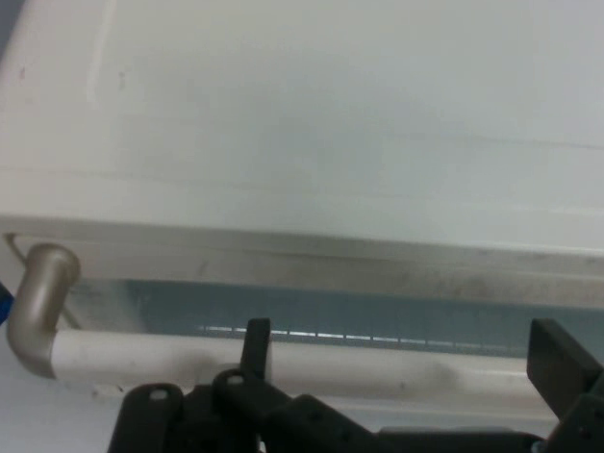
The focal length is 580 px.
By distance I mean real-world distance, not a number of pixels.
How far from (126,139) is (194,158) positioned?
0.03 metres

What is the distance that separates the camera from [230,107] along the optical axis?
10.55 inches

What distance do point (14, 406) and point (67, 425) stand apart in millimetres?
47

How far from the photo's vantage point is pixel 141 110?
26.3 centimetres

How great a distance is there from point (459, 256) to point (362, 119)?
0.253 feet

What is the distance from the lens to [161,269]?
10.31 inches

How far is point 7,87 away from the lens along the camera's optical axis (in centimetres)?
26.2

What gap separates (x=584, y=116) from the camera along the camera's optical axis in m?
0.28

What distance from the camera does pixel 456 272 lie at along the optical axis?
255 millimetres

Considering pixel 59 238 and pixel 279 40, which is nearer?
pixel 59 238

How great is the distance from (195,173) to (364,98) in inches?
3.50

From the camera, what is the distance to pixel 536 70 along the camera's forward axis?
11.55 inches

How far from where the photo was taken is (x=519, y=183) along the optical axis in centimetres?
25.8

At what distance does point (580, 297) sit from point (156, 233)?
0.19 metres

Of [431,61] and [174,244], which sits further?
[431,61]

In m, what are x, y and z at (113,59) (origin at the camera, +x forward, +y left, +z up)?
(0.275, 0.088, 0.079)

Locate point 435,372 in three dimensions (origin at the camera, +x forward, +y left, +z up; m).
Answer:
(0.229, -0.052, -0.057)

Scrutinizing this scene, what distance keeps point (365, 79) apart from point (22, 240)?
0.17 m

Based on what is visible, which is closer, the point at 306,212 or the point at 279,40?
the point at 306,212

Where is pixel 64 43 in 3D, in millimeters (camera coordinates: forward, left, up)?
(277, 112, 86)

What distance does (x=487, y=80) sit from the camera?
11.31 inches
